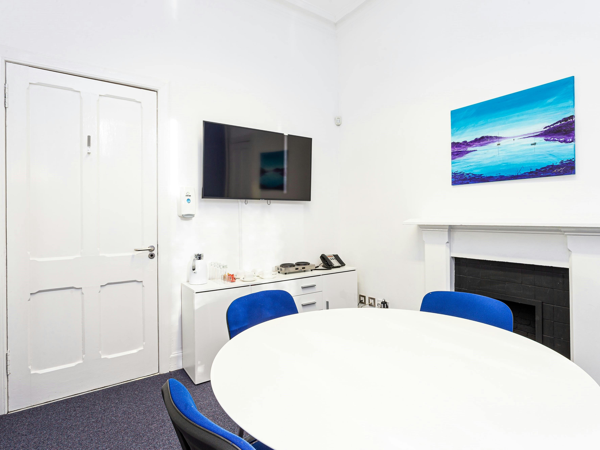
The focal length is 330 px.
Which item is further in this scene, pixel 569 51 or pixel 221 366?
pixel 569 51

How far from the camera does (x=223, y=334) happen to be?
270 centimetres

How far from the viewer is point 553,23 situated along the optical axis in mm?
2184

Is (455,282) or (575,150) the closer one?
(575,150)

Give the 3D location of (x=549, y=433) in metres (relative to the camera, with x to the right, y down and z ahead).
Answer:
(0.61, 0.51, 0.78)

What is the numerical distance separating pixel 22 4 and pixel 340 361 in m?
3.07

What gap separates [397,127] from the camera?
10.6 ft

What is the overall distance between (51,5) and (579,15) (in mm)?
3588

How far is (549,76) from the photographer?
2.21 metres

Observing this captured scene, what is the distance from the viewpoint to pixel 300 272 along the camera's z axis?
3.30 m

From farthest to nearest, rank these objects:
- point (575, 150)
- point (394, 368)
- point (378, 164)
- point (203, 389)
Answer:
point (378, 164), point (203, 389), point (575, 150), point (394, 368)

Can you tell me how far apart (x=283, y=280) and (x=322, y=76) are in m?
2.43

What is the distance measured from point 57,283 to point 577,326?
352 cm

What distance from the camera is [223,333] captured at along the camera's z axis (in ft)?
8.86

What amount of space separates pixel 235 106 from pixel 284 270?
65.5 inches

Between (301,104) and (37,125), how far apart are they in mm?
2370

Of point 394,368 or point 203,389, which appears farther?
point 203,389

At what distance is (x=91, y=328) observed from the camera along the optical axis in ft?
8.27

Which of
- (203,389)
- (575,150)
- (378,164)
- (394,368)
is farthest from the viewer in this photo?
(378,164)

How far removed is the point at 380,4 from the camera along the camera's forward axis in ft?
11.1

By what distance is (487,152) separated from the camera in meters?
2.52

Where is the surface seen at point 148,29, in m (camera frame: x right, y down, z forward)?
(-1.25, -1.62, 2.74)

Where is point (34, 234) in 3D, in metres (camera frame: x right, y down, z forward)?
(-1.86, 0.06, 2.33)
